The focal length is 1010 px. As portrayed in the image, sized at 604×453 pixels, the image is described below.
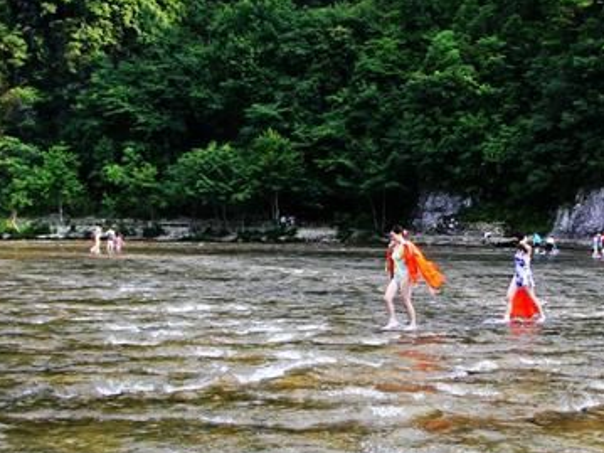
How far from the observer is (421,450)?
31.4 ft

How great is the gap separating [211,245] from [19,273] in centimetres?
2661

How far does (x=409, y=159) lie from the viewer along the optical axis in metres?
65.9

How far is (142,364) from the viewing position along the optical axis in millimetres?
15049

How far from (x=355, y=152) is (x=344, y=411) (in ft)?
192

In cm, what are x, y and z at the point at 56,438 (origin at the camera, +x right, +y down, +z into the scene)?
(-240, 209, 1035)

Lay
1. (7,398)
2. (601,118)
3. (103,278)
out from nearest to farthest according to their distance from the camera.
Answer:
1. (7,398)
2. (103,278)
3. (601,118)

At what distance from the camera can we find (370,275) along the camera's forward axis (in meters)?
35.2

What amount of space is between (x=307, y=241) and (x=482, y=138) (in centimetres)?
1334

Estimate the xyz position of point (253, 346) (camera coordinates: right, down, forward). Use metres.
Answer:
(-0.78, 1.96, 16.85)

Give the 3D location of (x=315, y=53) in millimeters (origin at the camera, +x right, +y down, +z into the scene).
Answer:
(1098, -13384, 78228)

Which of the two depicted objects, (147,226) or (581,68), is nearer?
(581,68)

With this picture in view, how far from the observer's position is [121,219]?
76377mm

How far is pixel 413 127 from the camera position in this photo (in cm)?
6615

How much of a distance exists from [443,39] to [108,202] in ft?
93.5

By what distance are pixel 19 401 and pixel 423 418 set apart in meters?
4.80

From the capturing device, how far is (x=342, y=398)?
12.1 m

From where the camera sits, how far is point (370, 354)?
15671mm

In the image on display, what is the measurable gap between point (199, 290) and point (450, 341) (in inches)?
491

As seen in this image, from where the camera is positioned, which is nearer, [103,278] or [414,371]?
[414,371]

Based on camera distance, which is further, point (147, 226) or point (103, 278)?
point (147, 226)

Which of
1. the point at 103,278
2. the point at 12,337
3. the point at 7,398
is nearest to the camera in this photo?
the point at 7,398

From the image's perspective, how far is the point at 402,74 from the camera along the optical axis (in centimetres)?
7134
